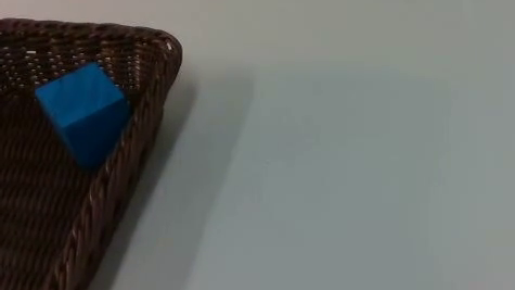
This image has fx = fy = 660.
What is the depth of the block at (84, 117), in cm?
46.0
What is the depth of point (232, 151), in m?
0.54
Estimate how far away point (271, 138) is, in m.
0.55
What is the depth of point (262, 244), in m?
0.47
